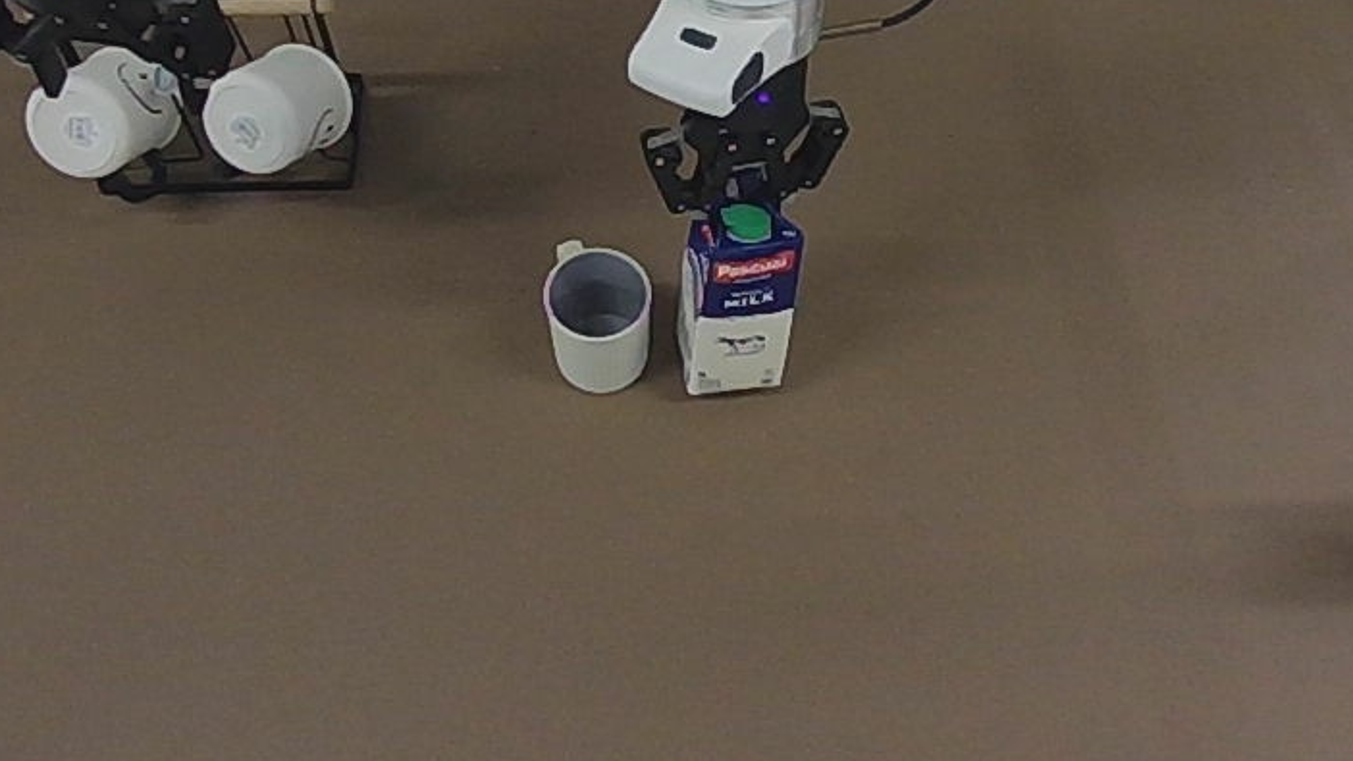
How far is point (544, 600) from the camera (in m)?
0.870
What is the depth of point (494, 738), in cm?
81.3
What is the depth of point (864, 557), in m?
0.894
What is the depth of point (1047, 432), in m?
0.956
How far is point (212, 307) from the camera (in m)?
1.011
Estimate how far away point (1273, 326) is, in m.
1.015
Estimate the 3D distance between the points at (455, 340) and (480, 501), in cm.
14.6
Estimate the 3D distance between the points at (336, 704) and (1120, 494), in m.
0.605
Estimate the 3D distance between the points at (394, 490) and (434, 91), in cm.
41.5
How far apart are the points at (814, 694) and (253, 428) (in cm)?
47.9
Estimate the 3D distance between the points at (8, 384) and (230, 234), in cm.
20.9
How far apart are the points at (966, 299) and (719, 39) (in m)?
0.467
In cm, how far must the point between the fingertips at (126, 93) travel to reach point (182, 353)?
28.7
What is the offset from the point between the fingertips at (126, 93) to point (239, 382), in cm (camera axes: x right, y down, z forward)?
0.3, 21.7, 18.9
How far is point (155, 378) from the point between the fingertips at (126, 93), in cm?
29.2
